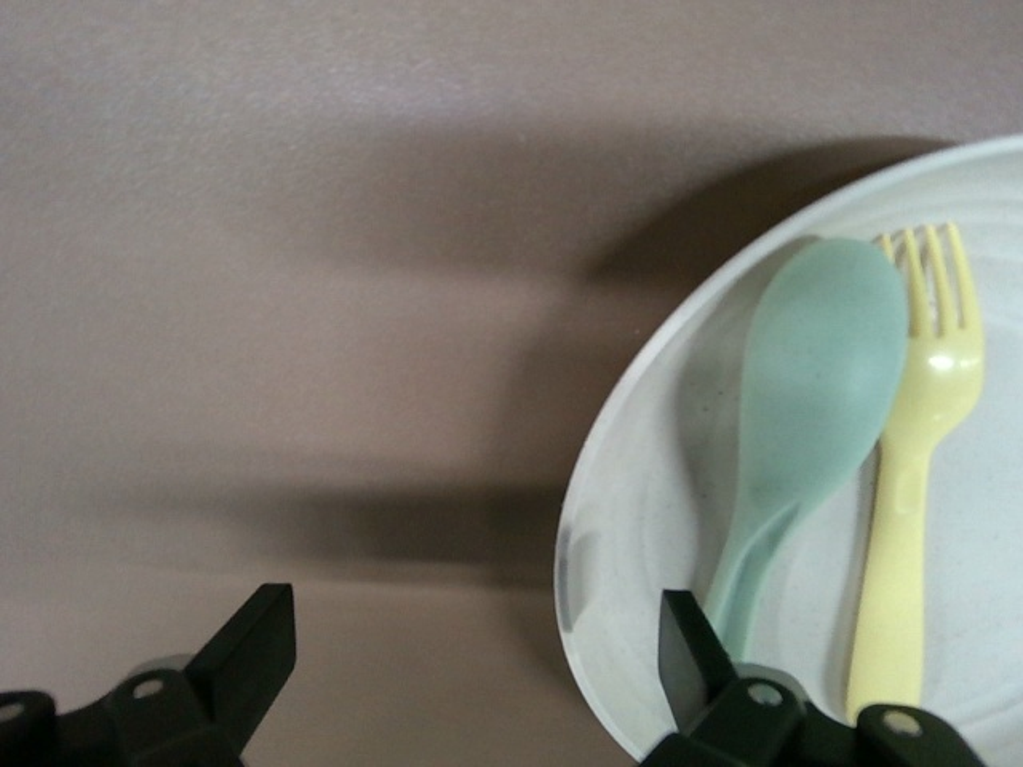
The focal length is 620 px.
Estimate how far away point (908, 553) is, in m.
0.175
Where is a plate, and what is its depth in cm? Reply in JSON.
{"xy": [648, 502], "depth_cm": 17.3}
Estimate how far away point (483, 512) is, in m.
0.175
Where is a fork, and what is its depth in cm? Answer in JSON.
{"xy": [943, 376], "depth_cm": 14.9}
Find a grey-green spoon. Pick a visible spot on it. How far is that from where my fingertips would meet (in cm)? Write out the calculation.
Where the fingertips would meet: at (477, 624), depth ≈ 16.4 cm
Grey-green spoon: at (825, 344), depth ≈ 13.6 cm
Ahead = object depth − fingertip depth = 13.6 − 16.4 = -2.8 cm
Right of the fingertips ≈ 7.9 cm
Down from the fingertips ≈ -7.2 cm
Distance = √(ahead² + right² + down²) = √((-2.8)² + 7.9² + (-7.2)²) = 11.0 cm
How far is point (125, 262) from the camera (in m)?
0.147
